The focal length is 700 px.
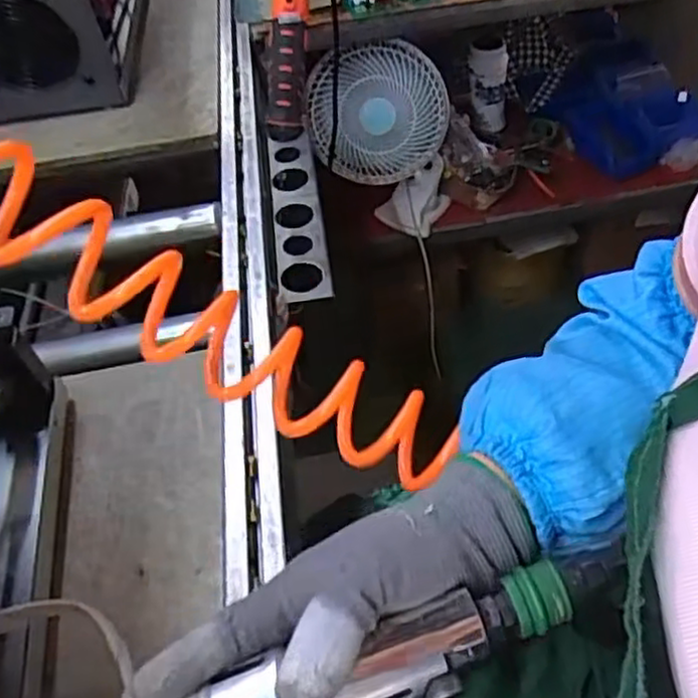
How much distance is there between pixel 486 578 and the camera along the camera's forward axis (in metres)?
0.309

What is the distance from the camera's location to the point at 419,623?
29.8 centimetres

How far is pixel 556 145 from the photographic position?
1.192 meters

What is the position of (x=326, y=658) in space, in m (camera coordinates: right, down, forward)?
(-0.007, 0.108, 0.265)

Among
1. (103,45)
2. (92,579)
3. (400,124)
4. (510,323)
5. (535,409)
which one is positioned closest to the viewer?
(535,409)

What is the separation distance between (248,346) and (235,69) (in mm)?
413

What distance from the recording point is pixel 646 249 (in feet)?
1.284

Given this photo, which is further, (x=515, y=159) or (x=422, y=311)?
(x=422, y=311)

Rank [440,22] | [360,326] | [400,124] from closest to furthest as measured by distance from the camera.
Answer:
[440,22] → [400,124] → [360,326]

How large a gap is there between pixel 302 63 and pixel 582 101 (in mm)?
673

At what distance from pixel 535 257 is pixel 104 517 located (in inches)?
41.91

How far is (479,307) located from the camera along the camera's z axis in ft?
4.573

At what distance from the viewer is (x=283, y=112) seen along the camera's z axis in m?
0.781

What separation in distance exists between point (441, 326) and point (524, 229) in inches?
10.16

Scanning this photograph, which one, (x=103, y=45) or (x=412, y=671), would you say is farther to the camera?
(x=103, y=45)

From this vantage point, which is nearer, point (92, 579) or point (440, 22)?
point (92, 579)

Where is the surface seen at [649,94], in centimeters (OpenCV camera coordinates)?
(54.8, -46.5, 119.1)

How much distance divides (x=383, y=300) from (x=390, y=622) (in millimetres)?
1015

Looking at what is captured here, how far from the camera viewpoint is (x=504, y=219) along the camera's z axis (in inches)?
46.49

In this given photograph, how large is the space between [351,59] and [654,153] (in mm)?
566

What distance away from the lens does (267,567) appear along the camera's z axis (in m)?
0.489

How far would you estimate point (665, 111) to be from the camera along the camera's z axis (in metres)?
1.172

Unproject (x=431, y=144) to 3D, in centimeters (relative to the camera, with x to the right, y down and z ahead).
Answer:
(12.6, -31.0, 102.1)
